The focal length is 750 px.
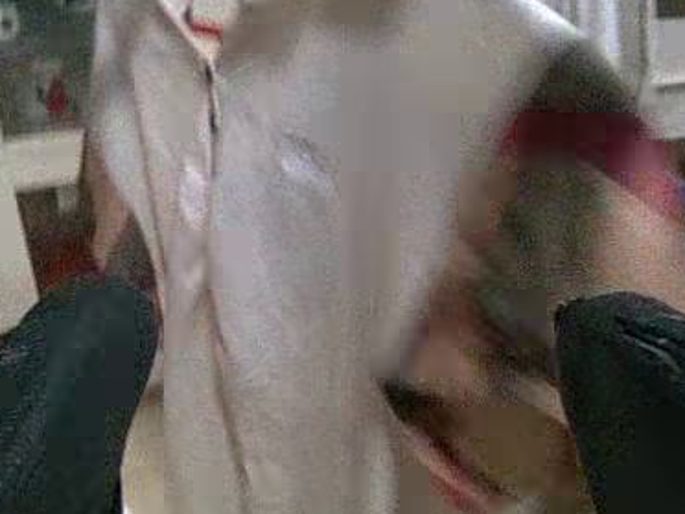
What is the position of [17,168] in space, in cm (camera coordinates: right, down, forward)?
(-39.7, -10.7, 87.8)

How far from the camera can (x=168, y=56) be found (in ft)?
1.311

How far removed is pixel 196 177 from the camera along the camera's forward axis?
39.9 centimetres

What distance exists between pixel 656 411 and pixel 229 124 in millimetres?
322

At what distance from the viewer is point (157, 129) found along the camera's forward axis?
1.345ft

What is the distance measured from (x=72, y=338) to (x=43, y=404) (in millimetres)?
12

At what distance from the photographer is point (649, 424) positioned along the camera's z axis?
3.14 inches

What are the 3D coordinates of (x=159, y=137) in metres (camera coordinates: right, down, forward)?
(-0.103, -0.067, 0.411)

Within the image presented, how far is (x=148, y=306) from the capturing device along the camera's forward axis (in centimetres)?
9.9

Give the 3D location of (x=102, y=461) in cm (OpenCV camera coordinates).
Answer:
(-2.6, 2.2, 7.9)

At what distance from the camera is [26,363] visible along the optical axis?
0.072m

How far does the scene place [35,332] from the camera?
0.077m

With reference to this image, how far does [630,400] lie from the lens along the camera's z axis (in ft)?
0.273

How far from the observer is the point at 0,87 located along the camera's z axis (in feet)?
2.806

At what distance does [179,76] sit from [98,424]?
348 millimetres
